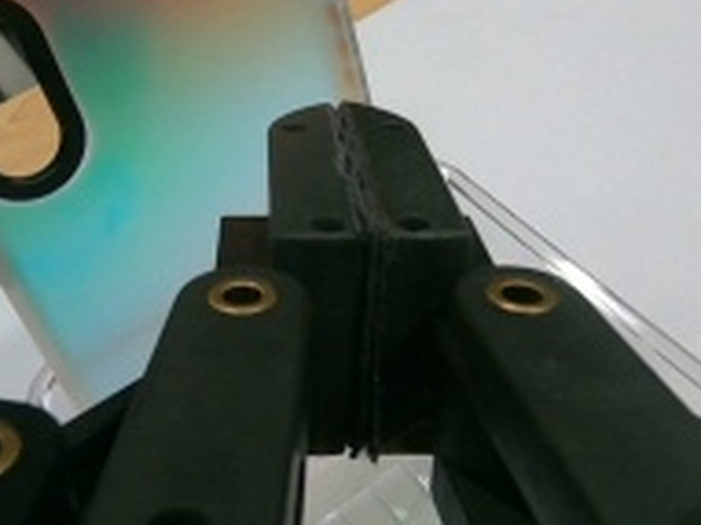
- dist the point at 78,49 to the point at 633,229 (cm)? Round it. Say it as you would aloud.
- Nineteen centimetres
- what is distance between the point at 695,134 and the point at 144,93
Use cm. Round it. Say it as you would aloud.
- Twenty-two centimetres
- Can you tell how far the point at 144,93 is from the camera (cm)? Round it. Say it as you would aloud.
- Twelve centimetres
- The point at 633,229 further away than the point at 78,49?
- Yep
